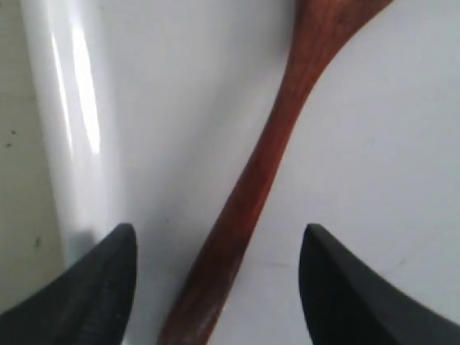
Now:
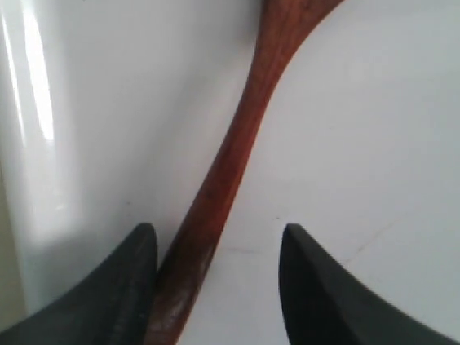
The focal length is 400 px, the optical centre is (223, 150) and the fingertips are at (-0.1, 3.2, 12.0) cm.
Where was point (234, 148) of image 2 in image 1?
[264, 157]
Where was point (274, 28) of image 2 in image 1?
[307, 41]
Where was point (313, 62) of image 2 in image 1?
[348, 72]
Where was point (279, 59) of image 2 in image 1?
[311, 71]
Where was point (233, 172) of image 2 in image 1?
[262, 181]
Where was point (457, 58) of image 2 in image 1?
out of view
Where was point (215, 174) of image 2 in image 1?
[244, 183]
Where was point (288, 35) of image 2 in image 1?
[321, 48]
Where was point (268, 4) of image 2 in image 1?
[302, 17]
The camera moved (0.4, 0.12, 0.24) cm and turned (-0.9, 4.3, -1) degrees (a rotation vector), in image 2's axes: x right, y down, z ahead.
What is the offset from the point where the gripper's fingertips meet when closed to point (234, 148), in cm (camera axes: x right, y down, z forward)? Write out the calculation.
Match in image 1: (264, 157)
Lens distortion: small
Corrected for the turn = (264, 157) rotated by (0.9, -4.3, 1) degrees = (234, 151)
Disparity in y = 151 - 148 = 3 px, too small to triangulate
Depth: about 11.7 cm
Right of the camera = (x - centre x) * depth / focal length = (234 - 223) * 11.7 / 400 = 0.3 cm
Down from the camera = (y - centre y) * depth / focal length = (148 - 150) * 11.7 / 400 = -0.1 cm
From the fingertips = (right, down, depth) - fingertips = (0.3, -0.1, 11.7) - (-0.1, 3.2, 12.0) = (0.4, -3.3, -0.3) cm
Between the fingers? no
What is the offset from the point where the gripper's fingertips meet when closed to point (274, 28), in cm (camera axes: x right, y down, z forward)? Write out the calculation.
Match in image 1: (307, 41)
Lens distortion: small
Corrected for the turn = (307, 41) rotated by (0.9, -4.3, 1) degrees = (278, 37)
Disparity in y = 37 - 28 = 9 px, too small to triangulate
Depth: about 11.8 cm
Right of the camera = (x - centre x) * depth / focal length = (274 - 223) * 11.8 / 400 = 1.5 cm
Down from the camera = (y - centre y) * depth / focal length = (28 - 150) * 11.8 / 400 = -3.6 cm
From the fingertips = (right, down, depth) - fingertips = (1.5, -3.6, 11.8) - (-0.1, 3.2, 12.0) = (1.6, -6.8, -0.2) cm
Between the fingers? no
